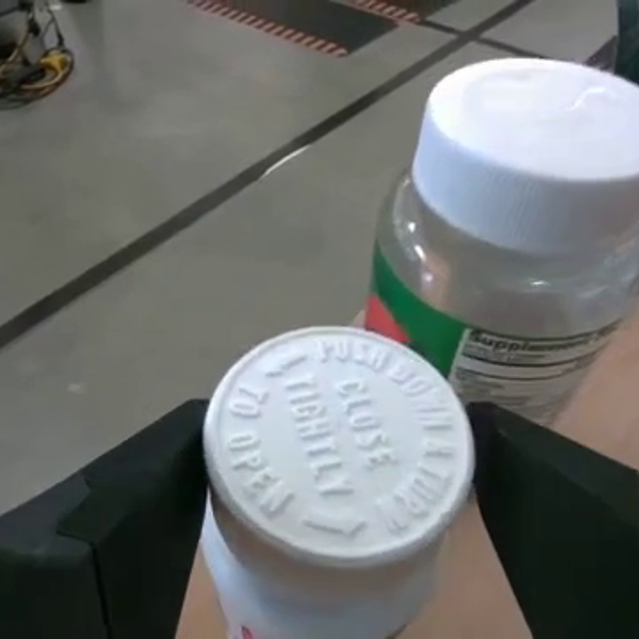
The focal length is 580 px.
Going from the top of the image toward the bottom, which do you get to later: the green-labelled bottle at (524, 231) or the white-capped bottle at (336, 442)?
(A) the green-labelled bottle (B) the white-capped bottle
(B) the white-capped bottle
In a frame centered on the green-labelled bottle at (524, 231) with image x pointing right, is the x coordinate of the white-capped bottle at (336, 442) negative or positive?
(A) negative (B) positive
(A) negative
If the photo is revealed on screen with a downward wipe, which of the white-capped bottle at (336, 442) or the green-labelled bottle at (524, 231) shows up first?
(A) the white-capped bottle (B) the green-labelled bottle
(B) the green-labelled bottle
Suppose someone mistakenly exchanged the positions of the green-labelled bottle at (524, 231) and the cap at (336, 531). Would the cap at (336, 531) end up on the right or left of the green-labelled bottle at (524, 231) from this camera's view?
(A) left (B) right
(B) right
